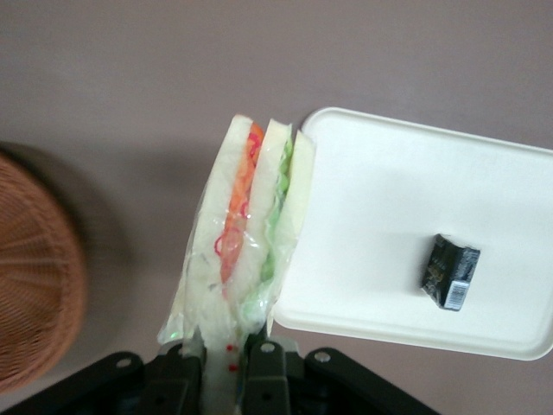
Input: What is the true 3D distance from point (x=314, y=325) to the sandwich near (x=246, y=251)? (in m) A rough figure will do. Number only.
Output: 0.33
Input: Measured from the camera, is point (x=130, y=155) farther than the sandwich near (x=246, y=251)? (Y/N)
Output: Y
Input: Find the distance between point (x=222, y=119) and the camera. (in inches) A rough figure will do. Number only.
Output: 15
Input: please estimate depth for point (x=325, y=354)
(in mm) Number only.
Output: 109
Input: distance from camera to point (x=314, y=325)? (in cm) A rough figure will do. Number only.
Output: 43
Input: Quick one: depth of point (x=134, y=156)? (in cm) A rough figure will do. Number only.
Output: 38
